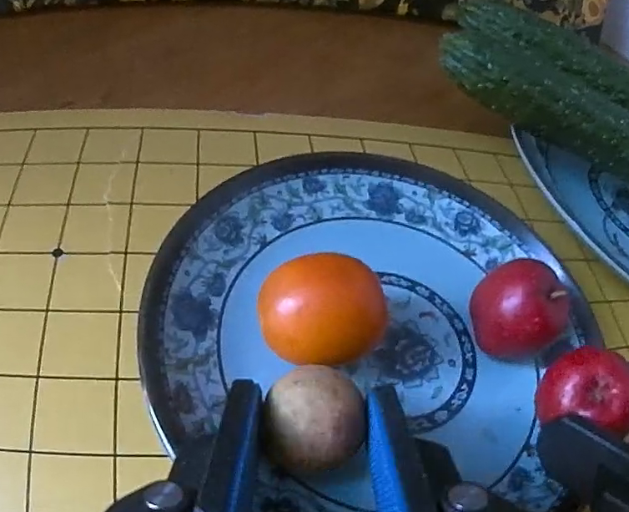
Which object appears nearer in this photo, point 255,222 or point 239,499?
point 239,499

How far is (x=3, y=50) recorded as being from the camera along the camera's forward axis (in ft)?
0.759

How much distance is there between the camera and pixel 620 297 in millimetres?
197

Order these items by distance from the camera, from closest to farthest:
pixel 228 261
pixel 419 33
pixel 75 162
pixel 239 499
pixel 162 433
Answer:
pixel 239 499
pixel 162 433
pixel 228 261
pixel 75 162
pixel 419 33

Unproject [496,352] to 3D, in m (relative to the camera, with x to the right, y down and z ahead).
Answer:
(0.057, 0.030, 0.150)

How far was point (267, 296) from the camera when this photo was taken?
128 mm

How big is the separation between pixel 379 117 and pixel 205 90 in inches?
3.38

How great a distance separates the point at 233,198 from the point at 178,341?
0.054 m

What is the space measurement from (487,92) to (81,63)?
0.200 metres

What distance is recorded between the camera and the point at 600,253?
181mm

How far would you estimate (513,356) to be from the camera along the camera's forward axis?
15.0 centimetres

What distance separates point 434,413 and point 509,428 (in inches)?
1.01

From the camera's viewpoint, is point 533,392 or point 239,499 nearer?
point 239,499

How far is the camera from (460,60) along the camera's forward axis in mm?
205

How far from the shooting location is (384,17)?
336 millimetres

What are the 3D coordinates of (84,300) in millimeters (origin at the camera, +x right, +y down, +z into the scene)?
(-71, 13, 146)

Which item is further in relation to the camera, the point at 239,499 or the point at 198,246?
the point at 198,246

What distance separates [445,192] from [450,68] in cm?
6.3

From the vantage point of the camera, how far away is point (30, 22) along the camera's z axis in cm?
25.4

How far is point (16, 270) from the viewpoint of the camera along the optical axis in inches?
5.76

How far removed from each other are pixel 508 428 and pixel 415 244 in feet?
0.241

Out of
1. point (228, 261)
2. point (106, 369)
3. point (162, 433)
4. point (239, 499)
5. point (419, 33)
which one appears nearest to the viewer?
point (239, 499)

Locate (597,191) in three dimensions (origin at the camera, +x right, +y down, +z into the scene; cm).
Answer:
(14.7, -3.4, 23.5)
